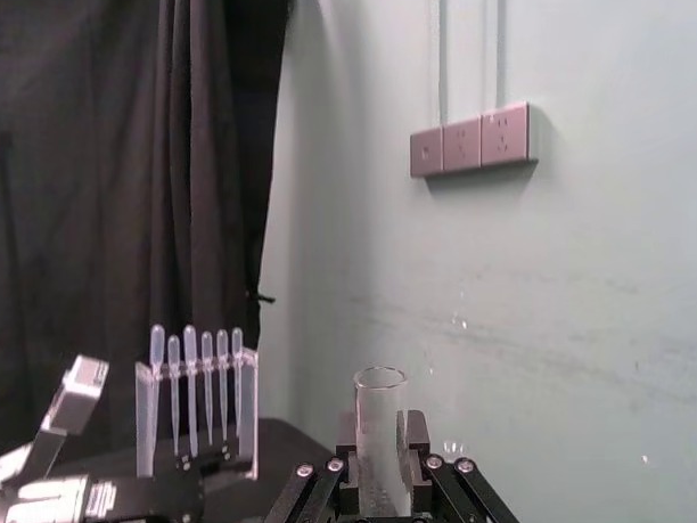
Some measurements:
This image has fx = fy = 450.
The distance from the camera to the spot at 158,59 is 102.0 cm.
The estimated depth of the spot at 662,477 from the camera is 59.7 cm.
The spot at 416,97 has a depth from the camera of 93.9 cm.
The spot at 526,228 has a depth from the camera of 74.7 cm.
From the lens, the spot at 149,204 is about 108.0 cm away.
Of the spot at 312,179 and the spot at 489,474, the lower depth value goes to the spot at 489,474.
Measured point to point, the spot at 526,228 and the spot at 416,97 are 38.1 cm apart.
